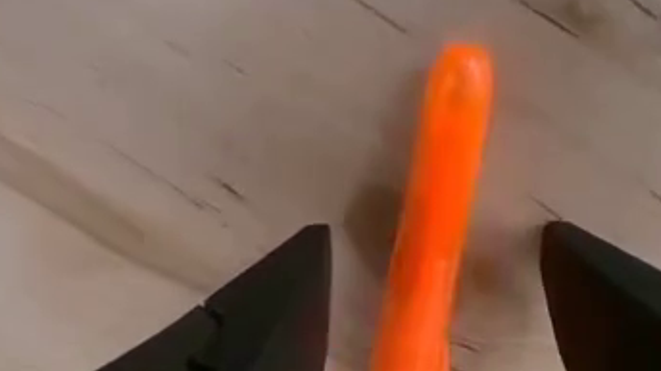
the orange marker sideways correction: left by 3 mm
